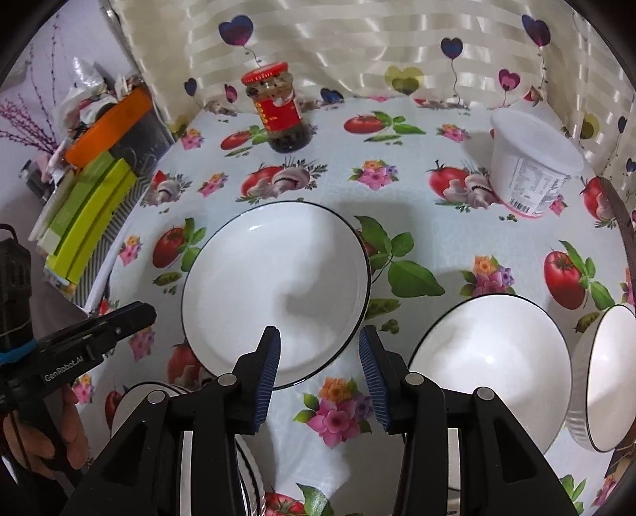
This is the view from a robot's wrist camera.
Tell me if the spot at 316,441 is beyond 10 in from the camera. Format: JSON
Answer:
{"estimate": false}
What's the depth to the spot at 314,169? Report lengths in inches. Format: JSON
Answer:
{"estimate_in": 11.8}
Where along the depth axis is the spot at 418,114, counting from the camera? Report lengths in inches. Format: JSON
Answer:
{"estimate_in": 12.9}
Measure the straight-line distance from the spot at 316,441 to the spot at 418,114. Report lengths in inches. Format: JSON
Answer:
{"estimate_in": 18.3}
The spot at 492,178 vs the spot at 157,236: is the first one nearer the camera? Format: JSON
Answer:
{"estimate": true}
Tell me how far into the scene the spot at 369,186 sits, measured from the camera. Report lengths in inches. Format: JSON
Answer:
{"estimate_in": 10.3}
Quick one: depth of the spot at 208,299? Report lengths in inches. Format: JSON
Answer:
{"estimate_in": 9.2}
